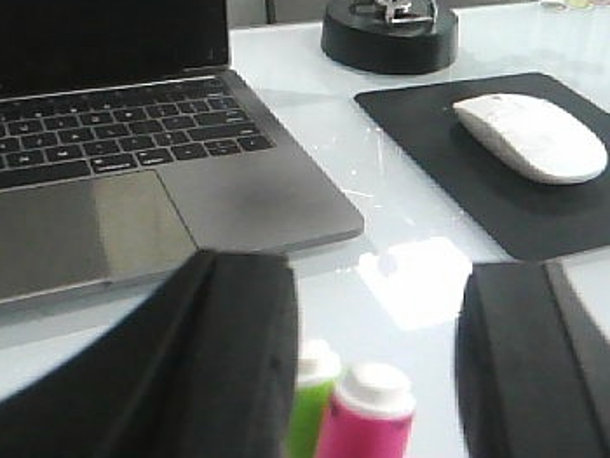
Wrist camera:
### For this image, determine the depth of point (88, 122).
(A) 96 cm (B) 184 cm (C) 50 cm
C

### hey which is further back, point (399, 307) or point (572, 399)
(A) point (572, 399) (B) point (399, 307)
B

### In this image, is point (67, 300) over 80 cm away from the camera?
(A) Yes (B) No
B

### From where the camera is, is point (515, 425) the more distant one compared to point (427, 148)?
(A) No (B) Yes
A

